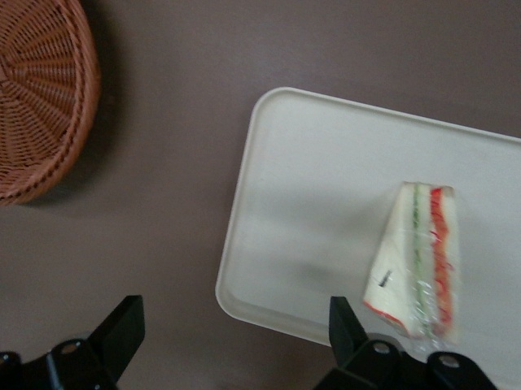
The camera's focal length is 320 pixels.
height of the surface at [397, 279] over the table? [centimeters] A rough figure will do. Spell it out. Seven centimetres
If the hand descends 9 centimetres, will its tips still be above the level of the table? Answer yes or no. Yes
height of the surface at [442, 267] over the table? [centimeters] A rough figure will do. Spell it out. Seven centimetres
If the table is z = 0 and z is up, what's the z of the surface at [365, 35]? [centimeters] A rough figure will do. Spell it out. Zero centimetres
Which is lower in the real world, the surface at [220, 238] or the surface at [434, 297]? The surface at [220, 238]
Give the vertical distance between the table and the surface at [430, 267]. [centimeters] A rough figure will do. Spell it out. Seven centimetres
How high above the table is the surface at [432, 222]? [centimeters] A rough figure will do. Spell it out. Four centimetres
